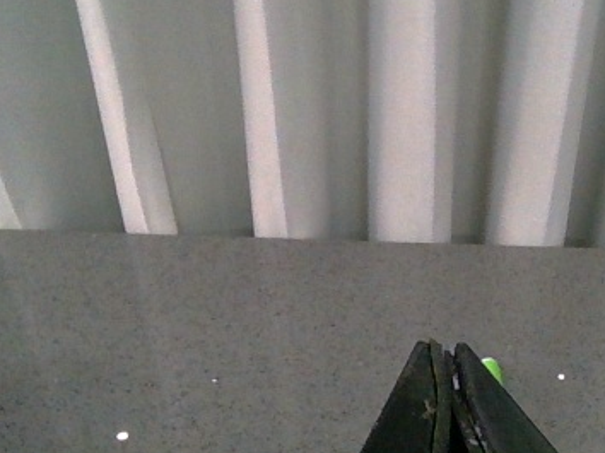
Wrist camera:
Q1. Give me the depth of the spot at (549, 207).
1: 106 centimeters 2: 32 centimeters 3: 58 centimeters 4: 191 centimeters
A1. 3: 58 centimeters

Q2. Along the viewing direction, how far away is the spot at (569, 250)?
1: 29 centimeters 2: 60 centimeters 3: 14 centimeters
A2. 2: 60 centimeters

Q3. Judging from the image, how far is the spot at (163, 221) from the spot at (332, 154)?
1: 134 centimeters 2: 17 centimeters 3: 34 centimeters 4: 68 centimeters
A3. 2: 17 centimeters

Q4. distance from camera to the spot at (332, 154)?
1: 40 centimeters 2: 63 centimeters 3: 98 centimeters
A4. 2: 63 centimeters

